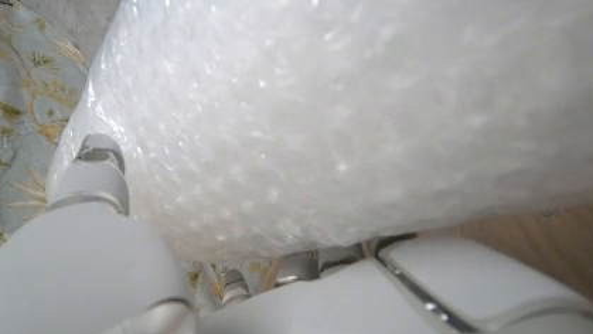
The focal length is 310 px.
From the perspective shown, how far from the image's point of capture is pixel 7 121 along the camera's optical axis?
48.6 centimetres

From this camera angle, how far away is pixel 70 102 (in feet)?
2.058

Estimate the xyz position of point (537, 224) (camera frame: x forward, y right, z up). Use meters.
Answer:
(0.245, 0.161, -0.038)

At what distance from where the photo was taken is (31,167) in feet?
1.531

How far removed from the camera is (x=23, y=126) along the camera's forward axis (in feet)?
1.655

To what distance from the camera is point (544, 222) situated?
0.796ft

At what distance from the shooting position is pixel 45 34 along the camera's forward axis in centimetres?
70.9

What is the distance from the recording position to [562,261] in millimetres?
207

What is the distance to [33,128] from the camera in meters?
0.518

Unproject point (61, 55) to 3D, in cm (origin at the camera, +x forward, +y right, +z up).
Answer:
(69.8, -56.1, 24.5)

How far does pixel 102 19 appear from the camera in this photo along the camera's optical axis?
858mm
